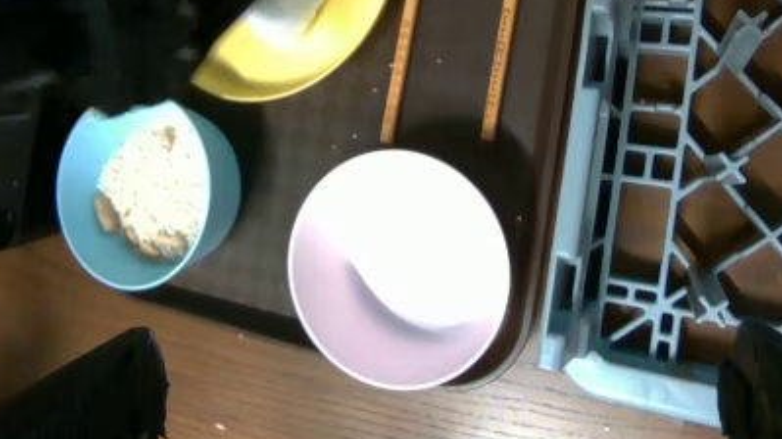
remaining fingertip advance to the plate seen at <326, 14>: 31.6 centimetres
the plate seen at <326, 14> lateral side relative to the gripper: left
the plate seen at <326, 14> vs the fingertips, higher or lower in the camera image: higher
